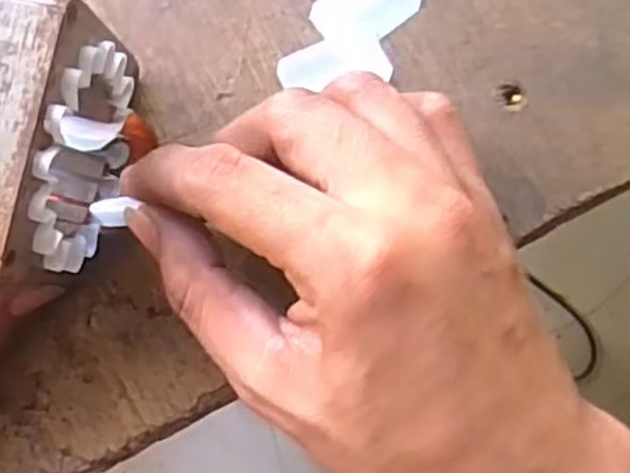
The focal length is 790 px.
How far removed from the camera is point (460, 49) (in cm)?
26.0

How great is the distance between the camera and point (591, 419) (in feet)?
0.73

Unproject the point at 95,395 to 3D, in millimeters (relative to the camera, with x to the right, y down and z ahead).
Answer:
(-73, 52, 258)

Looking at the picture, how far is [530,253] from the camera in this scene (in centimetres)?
73.5

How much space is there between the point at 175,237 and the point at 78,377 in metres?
0.07

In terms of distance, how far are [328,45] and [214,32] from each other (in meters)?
0.04

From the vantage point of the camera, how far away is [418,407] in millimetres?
194

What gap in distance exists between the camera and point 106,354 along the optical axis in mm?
259

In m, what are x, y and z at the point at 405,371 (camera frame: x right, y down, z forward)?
(0.021, 0.031, 0.191)

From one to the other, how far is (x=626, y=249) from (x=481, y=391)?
59.8 centimetres

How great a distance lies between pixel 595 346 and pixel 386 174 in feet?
1.95

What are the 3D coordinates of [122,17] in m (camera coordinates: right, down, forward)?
(-0.066, -0.075, 0.264)

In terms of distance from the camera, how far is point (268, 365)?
0.21 metres

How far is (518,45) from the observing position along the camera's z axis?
260 mm

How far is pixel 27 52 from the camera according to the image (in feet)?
0.61

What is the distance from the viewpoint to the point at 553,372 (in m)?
0.22
